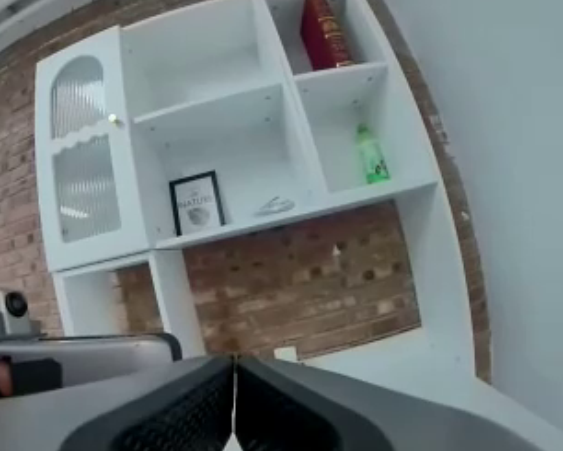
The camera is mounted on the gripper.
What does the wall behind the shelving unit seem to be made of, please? Brick
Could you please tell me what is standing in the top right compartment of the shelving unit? A thick red book
Depth-wise, which is further back, the surface at (103, 348) or the surface at (333, 127)? the surface at (333, 127)
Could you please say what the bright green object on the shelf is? It is a green bottle with a label on it.
How much further away from here is the surface at (339, 334) than the surface at (157, 232)? 265 millimeters
What's the depth to the red book at (322, 30)? 660 millimeters
